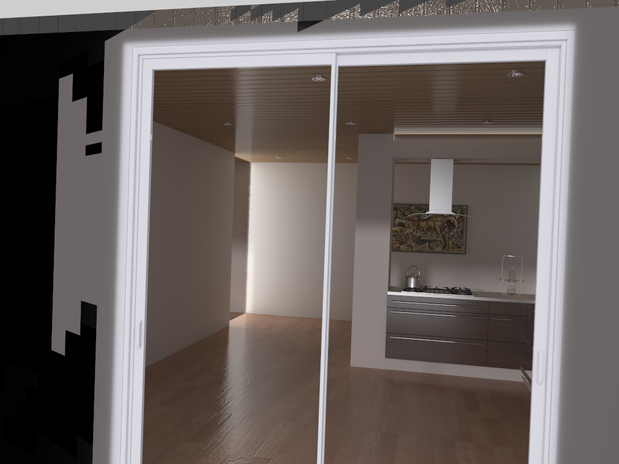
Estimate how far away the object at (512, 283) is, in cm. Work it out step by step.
Edge pixels: (511, 267), (511, 295)
Real size ≈ 32.0 cm
Size in the image = 295 - 267 = 28 px
Focal length ≈ 540 px
Depth = focal length * real size / size in the image = 540 * 32.0 / 28 = 617.1 cm
